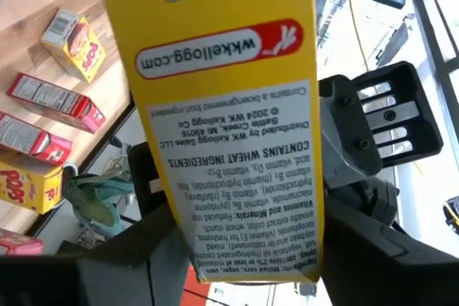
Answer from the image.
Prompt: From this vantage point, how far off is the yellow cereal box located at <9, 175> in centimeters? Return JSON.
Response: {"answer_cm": 39.7}

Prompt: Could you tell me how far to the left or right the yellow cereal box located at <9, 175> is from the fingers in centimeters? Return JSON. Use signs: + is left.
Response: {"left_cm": 32.6}

